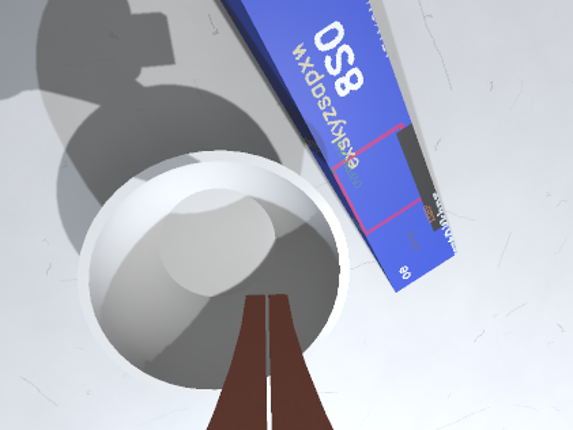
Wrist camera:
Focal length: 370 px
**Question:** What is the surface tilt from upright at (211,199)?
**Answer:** 90°

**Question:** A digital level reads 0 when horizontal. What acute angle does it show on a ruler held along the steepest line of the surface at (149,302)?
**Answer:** 56°

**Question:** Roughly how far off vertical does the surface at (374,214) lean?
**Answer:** 76°

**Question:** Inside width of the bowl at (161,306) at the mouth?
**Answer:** 4 inches

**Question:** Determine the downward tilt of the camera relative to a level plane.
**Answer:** 69°

